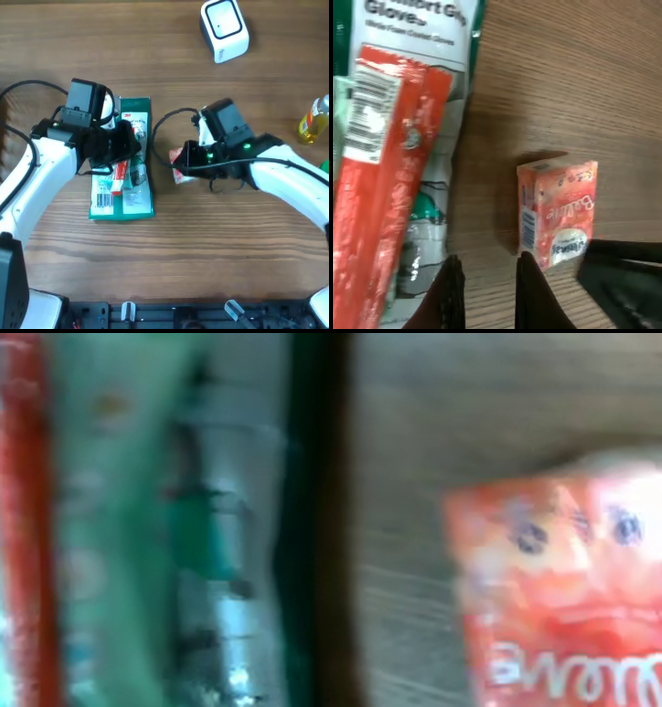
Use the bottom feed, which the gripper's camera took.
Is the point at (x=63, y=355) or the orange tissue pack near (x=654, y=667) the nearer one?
The orange tissue pack near (x=654, y=667) is nearer the lens.
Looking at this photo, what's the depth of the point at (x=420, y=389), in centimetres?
About 14.6 cm.
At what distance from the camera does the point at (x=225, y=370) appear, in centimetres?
About 16.0 cm from the camera.
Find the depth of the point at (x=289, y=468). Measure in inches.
It's roughly 6.3 in from the lens.
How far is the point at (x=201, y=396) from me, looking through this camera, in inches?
It's about 6.6 in away.
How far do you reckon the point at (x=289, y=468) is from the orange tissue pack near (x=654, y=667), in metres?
I'd say 0.093 m.
